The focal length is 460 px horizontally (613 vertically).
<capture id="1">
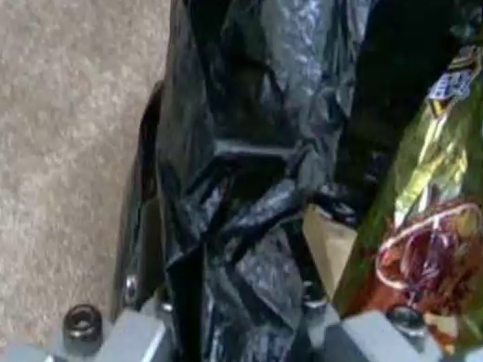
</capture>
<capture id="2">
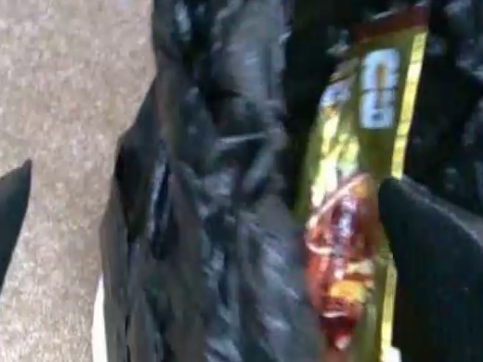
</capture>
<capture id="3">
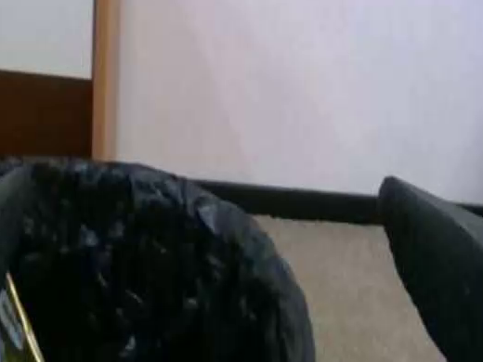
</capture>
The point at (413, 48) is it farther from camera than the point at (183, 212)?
Yes.
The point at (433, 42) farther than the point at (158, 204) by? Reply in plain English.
The point at (433, 42) is 55.0 centimetres farther back.
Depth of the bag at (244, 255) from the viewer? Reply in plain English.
Roughly 27.6 centimetres.
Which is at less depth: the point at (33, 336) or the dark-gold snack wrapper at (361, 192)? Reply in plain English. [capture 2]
The dark-gold snack wrapper at (361, 192) is closer to the camera.
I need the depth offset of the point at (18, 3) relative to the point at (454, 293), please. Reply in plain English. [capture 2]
by 25.6 centimetres
